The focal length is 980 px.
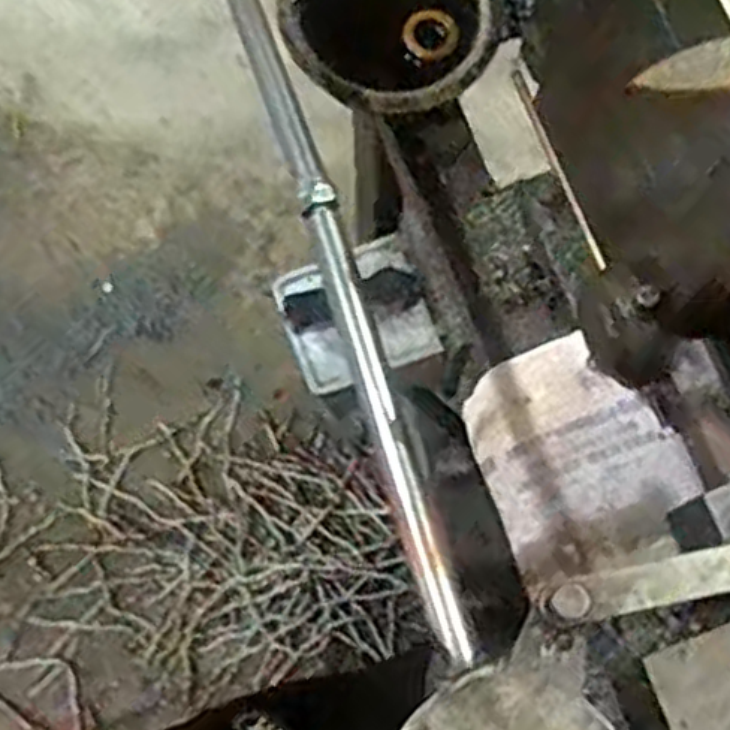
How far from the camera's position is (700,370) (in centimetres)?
46.0

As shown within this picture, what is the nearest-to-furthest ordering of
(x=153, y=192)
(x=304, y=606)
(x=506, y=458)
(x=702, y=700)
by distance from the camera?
1. (x=702, y=700)
2. (x=506, y=458)
3. (x=304, y=606)
4. (x=153, y=192)

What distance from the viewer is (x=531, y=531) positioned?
0.578 meters

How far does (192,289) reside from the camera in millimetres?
1359

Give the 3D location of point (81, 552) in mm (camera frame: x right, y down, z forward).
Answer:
(-356, 236, 1270)

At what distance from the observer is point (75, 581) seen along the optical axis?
1260 mm

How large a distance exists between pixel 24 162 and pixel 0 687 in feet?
2.347

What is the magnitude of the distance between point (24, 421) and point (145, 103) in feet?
1.596

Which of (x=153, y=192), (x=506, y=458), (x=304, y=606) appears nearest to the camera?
(x=506, y=458)

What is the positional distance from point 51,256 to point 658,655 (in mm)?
1165

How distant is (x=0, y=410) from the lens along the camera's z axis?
4.327 ft

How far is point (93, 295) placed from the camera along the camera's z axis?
1365mm

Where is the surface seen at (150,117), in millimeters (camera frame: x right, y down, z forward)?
(-310, -359, 1439)

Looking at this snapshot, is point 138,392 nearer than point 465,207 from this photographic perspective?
No

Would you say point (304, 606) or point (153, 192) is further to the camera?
point (153, 192)

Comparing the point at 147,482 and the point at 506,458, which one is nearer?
the point at 506,458

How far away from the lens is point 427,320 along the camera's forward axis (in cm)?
66.3

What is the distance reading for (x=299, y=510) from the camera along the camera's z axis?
1.265m

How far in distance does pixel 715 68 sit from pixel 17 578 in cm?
116.1

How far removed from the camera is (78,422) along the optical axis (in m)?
1.315

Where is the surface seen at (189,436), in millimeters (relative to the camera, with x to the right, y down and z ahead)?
(-229, 92, 1304)

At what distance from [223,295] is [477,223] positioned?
30.39 inches

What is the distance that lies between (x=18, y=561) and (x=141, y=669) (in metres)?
0.209
